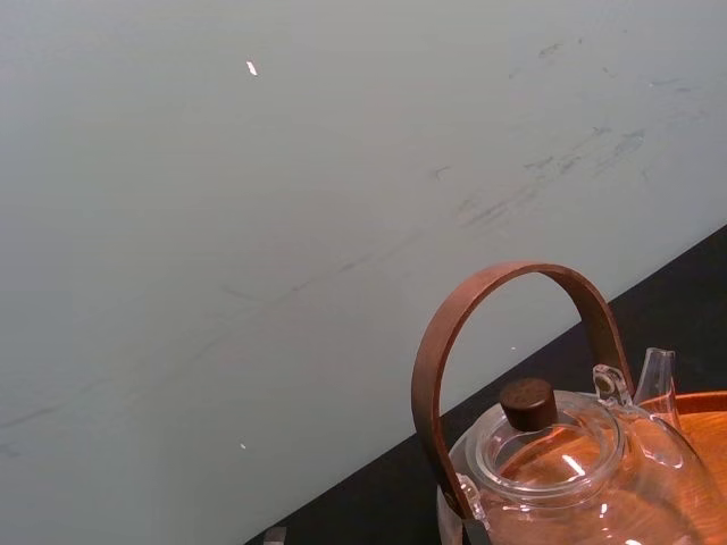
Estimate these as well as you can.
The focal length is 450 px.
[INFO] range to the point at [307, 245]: 15.7 inches
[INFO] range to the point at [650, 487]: 7.2 inches
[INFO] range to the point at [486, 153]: 16.8 inches
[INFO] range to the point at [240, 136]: 14.6 inches
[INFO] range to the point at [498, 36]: 15.9 inches
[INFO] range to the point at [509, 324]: 18.0 inches
